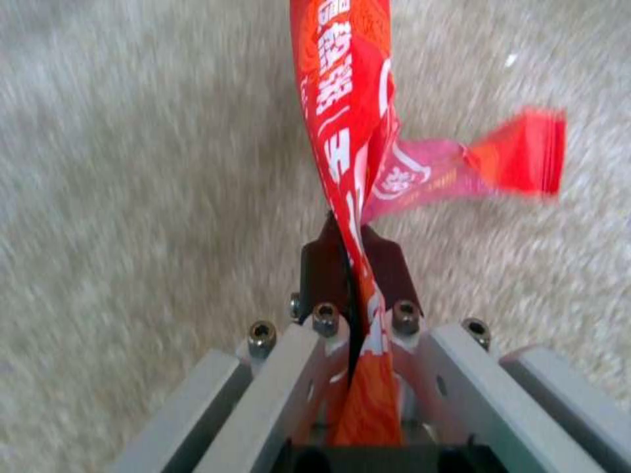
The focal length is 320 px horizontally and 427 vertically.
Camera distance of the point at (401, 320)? Roughly 9.4 cm from the viewpoint.
